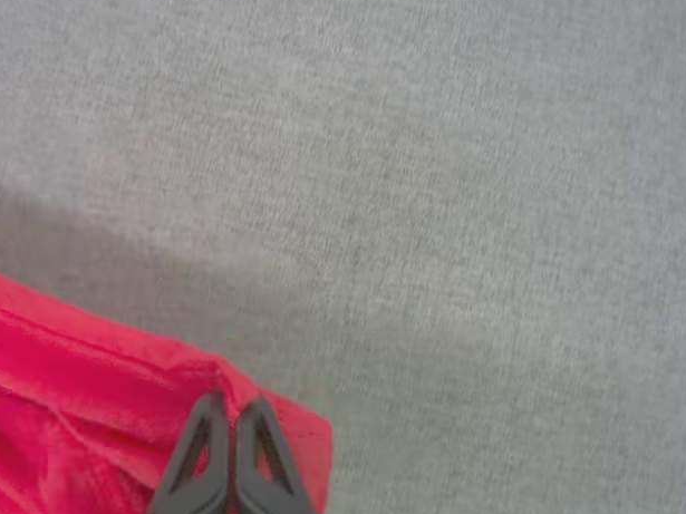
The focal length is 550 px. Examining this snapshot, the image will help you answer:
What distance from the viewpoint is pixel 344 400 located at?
18.1 cm

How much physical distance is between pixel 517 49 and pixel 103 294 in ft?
0.591

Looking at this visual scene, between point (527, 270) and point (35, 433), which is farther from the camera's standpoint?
point (527, 270)

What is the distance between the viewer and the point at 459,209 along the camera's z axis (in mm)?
207

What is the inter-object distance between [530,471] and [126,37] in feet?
0.677

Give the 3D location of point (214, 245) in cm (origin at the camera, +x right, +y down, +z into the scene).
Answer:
(-4.3, -0.4, 18.4)

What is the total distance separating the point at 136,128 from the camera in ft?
0.623

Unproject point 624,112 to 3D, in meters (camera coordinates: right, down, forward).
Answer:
(0.103, -0.053, 0.236)

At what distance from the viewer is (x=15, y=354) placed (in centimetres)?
13.7

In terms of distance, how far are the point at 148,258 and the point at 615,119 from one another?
180mm

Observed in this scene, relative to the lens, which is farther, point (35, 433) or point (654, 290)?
point (654, 290)

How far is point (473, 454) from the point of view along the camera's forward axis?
7.29 inches

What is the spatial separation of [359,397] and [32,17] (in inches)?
7.20

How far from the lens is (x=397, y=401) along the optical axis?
0.604 ft

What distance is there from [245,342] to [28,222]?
0.085 meters

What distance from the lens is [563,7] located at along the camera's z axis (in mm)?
246

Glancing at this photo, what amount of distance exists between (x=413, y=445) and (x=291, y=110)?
0.403 ft

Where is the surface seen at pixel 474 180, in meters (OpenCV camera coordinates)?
(0.045, -0.026, 0.212)

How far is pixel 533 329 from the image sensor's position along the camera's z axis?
200mm

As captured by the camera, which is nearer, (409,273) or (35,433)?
(35,433)

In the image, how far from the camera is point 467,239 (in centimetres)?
20.4
